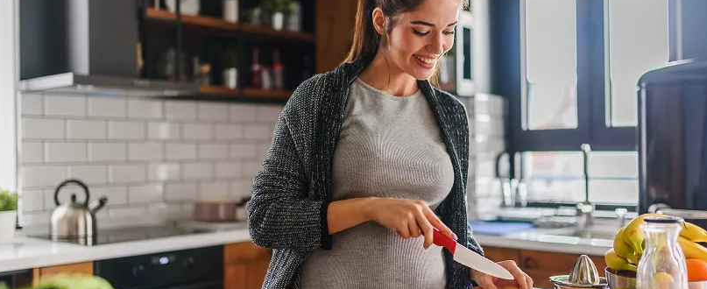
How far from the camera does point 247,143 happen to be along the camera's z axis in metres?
4.13

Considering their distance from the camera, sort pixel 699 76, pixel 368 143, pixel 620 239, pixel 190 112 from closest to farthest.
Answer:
pixel 620 239 < pixel 368 143 < pixel 699 76 < pixel 190 112

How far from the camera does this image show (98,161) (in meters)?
3.45

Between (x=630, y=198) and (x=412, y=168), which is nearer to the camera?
(x=412, y=168)

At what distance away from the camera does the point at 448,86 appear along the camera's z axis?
3765 mm

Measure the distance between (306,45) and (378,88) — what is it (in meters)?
2.71

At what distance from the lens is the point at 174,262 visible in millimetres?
3026

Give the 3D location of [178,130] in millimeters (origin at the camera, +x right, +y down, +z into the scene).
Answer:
(-886, -69, 3778)

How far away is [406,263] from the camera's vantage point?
154 centimetres

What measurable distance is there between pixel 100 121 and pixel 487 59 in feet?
6.65

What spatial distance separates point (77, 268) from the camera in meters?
2.70

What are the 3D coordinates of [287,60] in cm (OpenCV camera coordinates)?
(-38, -49, 433)

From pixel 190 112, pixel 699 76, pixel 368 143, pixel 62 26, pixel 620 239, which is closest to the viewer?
pixel 620 239

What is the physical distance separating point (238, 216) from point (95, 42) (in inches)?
42.2

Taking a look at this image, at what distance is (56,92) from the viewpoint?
3.29 meters

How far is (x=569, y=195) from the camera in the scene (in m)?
3.80

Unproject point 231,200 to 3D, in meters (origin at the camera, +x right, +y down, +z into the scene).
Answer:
(-0.60, 0.27, 3.65)

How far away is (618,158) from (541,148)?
1.35 feet

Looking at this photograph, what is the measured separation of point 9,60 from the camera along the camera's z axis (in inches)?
127

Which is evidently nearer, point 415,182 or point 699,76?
point 415,182

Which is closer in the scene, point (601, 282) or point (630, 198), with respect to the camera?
point (601, 282)

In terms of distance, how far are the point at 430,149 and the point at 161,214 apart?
240 centimetres

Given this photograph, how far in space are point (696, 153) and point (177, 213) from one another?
2442mm
